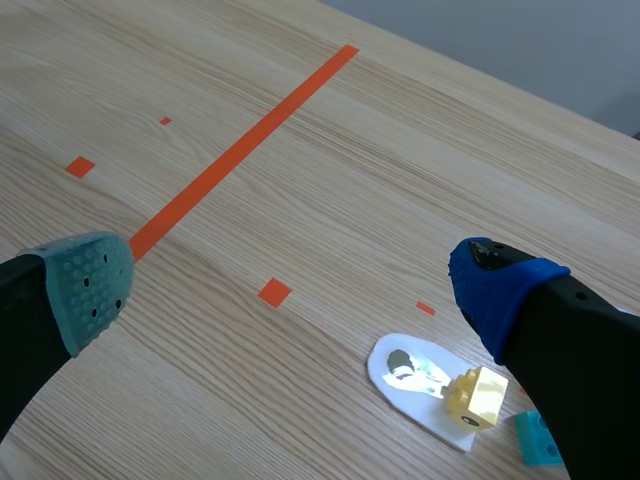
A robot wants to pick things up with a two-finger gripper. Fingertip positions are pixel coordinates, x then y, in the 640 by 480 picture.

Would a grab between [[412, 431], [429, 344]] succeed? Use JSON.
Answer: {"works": false, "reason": "misses"}

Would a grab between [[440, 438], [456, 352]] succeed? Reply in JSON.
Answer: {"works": true}

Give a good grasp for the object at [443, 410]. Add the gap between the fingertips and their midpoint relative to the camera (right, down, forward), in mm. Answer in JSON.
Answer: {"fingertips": [[466, 351], [469, 459]], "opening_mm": 72, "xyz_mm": [99, 115, 272]}

